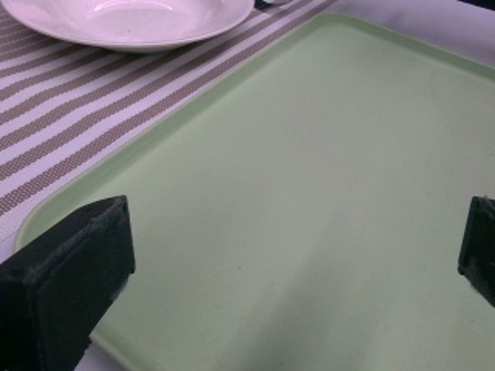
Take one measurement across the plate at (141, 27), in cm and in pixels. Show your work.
Physical span ≈ 15.2 cm
Opposite edges: (25, 26), (235, 26)
Span in the image = 235 - 25 = 210 px
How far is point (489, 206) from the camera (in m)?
0.077
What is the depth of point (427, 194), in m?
0.222
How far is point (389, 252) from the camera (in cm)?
18.8
